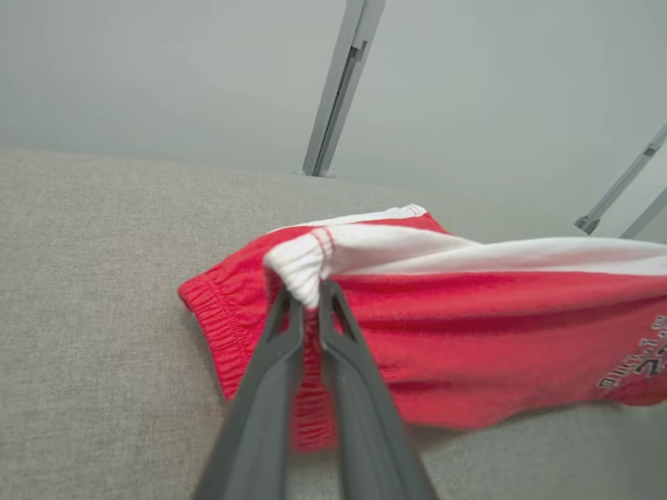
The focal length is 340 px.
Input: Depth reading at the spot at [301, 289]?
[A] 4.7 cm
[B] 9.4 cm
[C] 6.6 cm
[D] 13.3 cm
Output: [B]
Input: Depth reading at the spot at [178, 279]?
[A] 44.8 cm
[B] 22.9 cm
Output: [B]
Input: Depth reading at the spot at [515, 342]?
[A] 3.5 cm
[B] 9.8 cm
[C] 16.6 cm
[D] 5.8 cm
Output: [C]
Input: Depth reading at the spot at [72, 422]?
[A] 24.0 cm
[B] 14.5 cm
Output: [B]
